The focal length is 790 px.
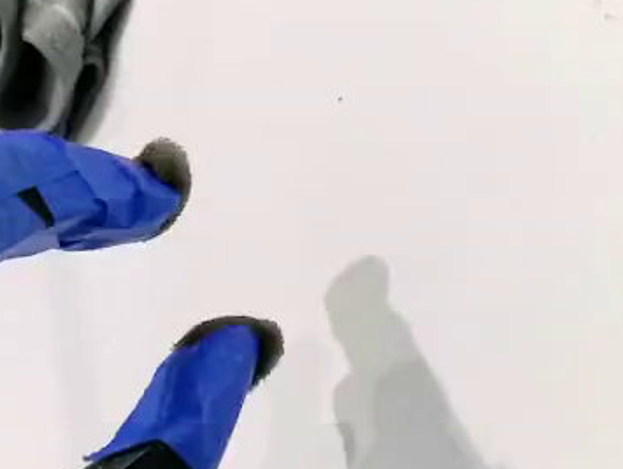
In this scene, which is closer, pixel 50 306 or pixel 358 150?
pixel 358 150

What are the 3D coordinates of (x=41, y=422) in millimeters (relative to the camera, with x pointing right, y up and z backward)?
(-104, -72, -302)

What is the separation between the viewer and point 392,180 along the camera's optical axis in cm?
15.6

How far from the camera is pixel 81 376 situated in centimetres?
27.7

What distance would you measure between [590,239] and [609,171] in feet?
0.03

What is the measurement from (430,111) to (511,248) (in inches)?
1.40

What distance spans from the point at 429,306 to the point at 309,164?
55mm

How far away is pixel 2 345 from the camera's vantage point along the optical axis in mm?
369

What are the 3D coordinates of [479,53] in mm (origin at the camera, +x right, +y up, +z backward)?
(30, 32, -142)

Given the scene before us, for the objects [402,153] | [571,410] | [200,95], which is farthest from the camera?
[200,95]

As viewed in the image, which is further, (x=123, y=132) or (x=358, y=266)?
(x=123, y=132)

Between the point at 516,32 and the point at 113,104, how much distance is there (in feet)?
0.68

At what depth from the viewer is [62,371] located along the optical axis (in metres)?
0.29

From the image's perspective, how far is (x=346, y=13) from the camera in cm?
18.2

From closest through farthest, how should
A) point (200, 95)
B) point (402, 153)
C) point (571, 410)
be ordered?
point (571, 410) < point (402, 153) < point (200, 95)

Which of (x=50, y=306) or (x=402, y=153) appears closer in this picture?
(x=402, y=153)

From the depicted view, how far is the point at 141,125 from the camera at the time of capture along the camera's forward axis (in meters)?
0.28

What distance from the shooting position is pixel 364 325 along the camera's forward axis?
0.15 metres

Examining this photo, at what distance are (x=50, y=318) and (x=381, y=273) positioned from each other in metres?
0.20

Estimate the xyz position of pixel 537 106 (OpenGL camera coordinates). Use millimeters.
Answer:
(36, 20, -128)

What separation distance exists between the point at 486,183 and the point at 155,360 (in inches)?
5.12

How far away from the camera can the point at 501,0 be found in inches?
5.50

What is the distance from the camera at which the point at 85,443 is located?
262mm
